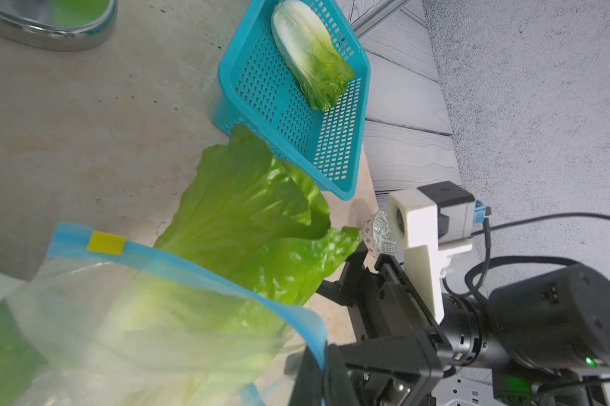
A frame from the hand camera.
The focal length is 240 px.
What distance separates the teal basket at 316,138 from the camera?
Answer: approximately 49.6 centimetres
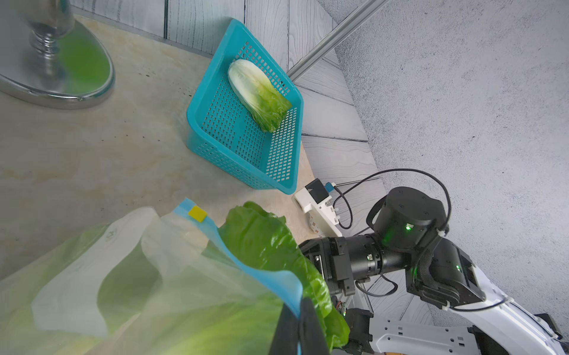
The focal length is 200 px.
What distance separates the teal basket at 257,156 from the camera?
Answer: approximately 53.9 centimetres
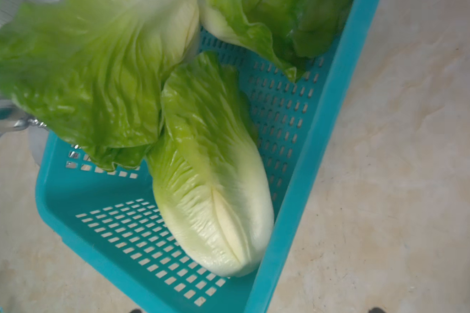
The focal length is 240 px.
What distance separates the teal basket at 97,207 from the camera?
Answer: approximately 24.6 centimetres
